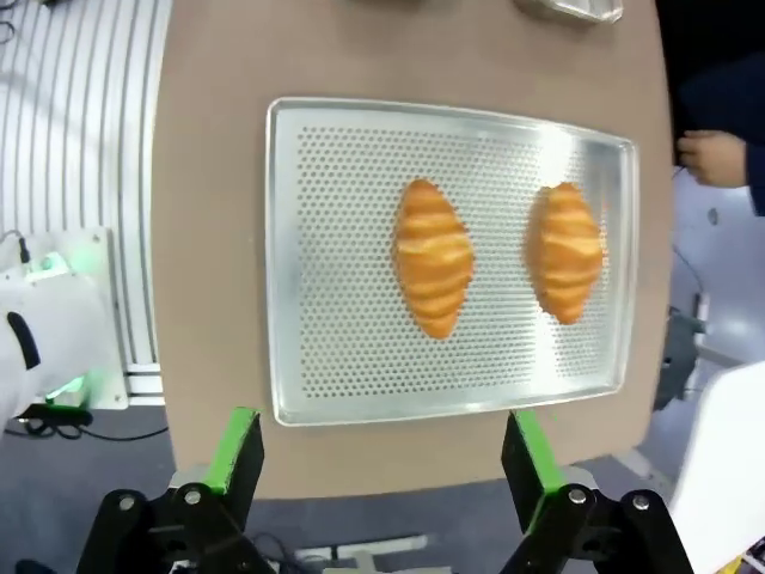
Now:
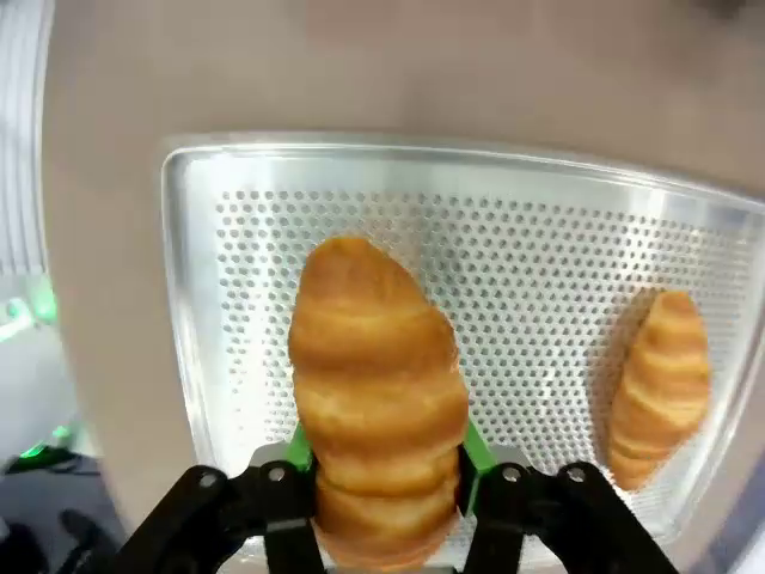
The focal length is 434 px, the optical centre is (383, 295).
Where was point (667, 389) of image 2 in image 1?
[570, 232]
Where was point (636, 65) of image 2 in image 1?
[524, 65]
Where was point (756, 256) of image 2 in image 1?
[615, 170]
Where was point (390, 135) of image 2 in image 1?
[398, 100]
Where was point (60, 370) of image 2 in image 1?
[94, 314]
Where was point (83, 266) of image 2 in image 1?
[185, 177]
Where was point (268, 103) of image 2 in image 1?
[331, 79]
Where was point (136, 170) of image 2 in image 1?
[241, 112]
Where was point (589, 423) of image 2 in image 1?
[528, 278]
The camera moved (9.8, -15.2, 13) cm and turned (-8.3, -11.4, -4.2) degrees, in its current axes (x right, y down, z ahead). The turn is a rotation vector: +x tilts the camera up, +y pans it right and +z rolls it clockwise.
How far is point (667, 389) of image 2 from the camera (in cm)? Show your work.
In image 1: (570, 232)
Lens distortion: too large to triangulate
Estimated depth ≈ 20.8 cm
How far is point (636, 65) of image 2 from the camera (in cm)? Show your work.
In image 1: (524, 65)
Lens distortion: too large to triangulate
Estimated depth ≈ 19.1 cm
